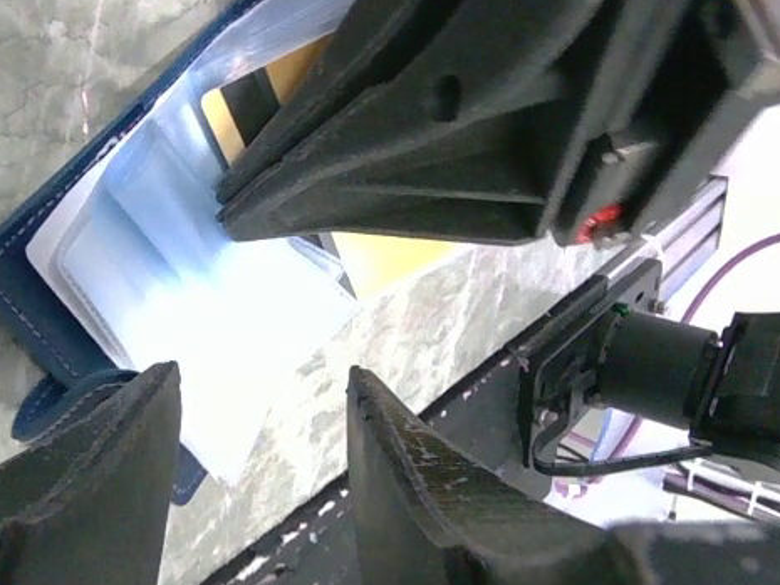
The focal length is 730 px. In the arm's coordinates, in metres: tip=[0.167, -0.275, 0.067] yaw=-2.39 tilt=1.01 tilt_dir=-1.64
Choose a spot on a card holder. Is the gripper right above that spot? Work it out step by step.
Card holder: at (88, 377)
Spot straight below the gripper: (115, 328)
Offset right in the picture ≈ -0.009 m
Offset up in the picture ≈ -0.011 m
Picture right, in the arm's axes = (cos(yaw), sin(yaw)) = (cos(-2.39), sin(-2.39)) = (-0.731, -0.683)
Picture up, in the arm's axes = (-sin(yaw), cos(yaw)) = (0.683, -0.731)
Move = offset right × picture right + offset up × picture up = -0.009 × (-0.731, -0.683) + (-0.011) × (0.683, -0.731) = (-0.001, 0.014) m
New position = tip + move = (0.167, -0.275) + (-0.001, 0.014) = (0.166, -0.261) m
Length of the move = √((-0.001)² + 0.014²) = 0.014 m
Lined up (within 0.02 m)? 0.014 < 0.02, so yes
